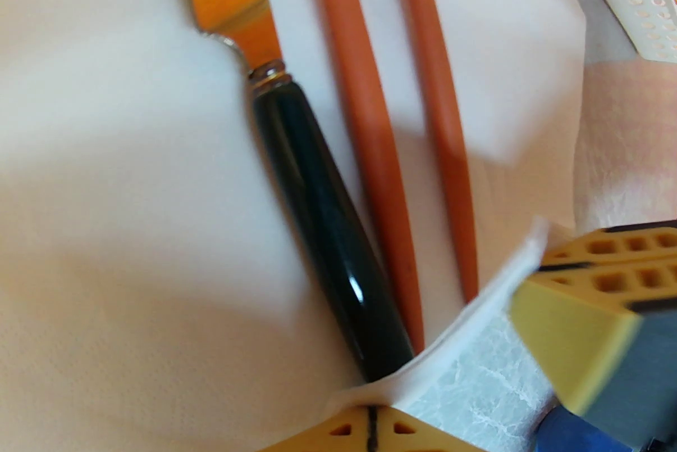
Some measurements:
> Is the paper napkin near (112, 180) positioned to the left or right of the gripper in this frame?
left
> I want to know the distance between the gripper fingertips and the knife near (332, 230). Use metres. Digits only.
0.049
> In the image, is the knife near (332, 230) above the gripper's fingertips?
yes
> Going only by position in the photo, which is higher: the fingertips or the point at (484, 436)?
the fingertips
